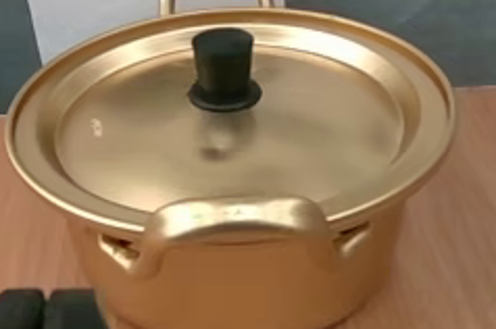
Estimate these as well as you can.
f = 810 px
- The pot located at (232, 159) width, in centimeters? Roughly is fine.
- 16 centimeters
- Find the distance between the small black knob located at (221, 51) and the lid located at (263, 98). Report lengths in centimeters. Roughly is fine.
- 3 centimeters
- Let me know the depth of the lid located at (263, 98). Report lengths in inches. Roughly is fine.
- 12 inches
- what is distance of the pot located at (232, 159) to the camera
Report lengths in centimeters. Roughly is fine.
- 28 centimeters
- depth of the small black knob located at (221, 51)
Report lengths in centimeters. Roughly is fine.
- 30 centimeters
